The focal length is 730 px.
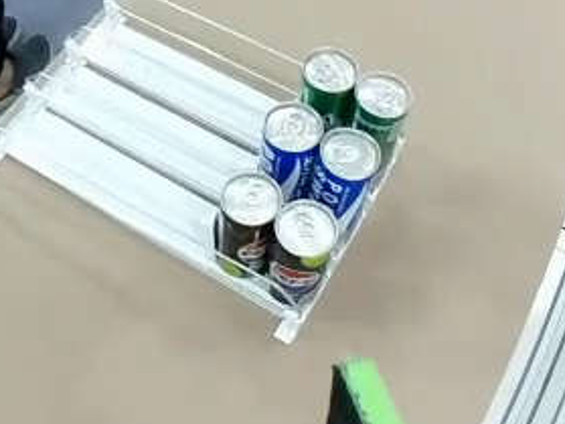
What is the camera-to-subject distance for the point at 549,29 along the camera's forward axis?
35.40 inches

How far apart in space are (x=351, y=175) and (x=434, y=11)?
0.388m

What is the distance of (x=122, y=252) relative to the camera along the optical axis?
2.302 ft

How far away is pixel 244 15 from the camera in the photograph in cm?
85.4

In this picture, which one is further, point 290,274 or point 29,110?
point 29,110

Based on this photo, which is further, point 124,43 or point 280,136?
point 124,43

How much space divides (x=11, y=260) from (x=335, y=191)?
1.064ft

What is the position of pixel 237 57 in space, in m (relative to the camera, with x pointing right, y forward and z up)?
(-0.049, 0.823, 0.176)

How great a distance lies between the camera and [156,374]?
0.650 metres

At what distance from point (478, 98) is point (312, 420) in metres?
0.419

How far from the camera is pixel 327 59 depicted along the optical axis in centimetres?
65.9

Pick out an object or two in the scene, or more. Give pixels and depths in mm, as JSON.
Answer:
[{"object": "cans", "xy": [298, 177], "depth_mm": 644}, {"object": "dispenser", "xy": [136, 116], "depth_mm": 768}]

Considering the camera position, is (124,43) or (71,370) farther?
(124,43)

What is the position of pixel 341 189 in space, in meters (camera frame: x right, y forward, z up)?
(0.050, 0.614, 0.018)

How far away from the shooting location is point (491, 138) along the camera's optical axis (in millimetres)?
809

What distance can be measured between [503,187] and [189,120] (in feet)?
1.152

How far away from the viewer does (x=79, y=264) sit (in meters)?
0.691

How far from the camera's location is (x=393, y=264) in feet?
2.382
